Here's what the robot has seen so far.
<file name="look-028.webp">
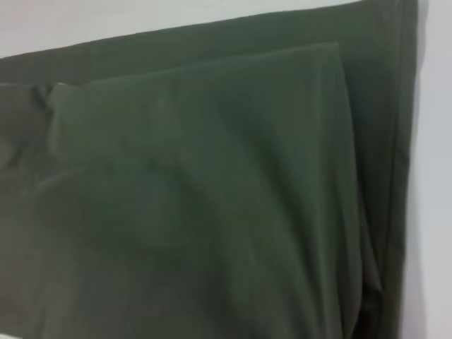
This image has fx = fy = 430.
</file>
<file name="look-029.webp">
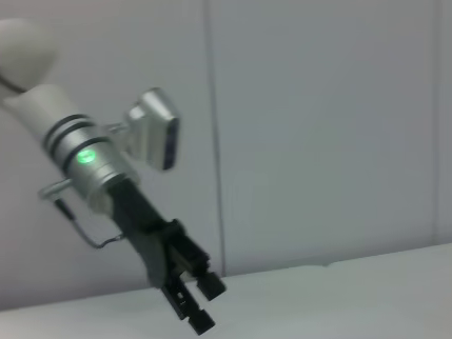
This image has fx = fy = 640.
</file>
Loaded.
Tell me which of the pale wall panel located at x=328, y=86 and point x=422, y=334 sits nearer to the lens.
point x=422, y=334
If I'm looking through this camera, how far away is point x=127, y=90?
0.881 m
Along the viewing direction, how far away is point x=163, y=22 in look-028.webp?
0.388 m
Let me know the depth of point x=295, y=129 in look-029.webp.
0.978 m
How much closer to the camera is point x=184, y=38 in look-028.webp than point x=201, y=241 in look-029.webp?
0.597 m
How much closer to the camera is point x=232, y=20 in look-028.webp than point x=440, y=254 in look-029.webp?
0.676 m
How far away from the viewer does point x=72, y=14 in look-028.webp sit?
0.454 m
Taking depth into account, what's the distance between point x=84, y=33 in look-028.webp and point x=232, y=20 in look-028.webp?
0.164 m
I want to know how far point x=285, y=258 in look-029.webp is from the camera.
1.016 m
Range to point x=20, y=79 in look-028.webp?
0.430 m
